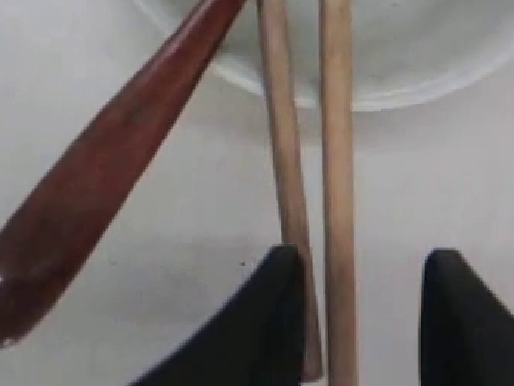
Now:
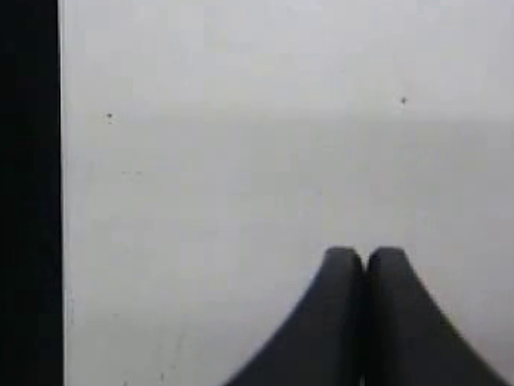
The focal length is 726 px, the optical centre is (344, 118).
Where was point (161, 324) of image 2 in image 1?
out of view
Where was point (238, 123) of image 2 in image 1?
out of view
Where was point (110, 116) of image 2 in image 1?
out of view
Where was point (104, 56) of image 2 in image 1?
out of view
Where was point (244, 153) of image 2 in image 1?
out of view
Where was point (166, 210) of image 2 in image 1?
out of view
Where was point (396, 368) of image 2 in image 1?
on the gripper
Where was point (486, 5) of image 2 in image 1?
out of view
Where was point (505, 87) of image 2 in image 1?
out of view
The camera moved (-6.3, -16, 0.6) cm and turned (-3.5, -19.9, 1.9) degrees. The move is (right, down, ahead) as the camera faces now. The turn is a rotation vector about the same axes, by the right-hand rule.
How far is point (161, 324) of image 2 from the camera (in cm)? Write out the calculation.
In image 1: out of view, so can't triangulate
Depth ≈ 22.0 cm
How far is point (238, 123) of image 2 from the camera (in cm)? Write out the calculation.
In image 1: out of view, so can't triangulate
Depth ≈ 21.4 cm
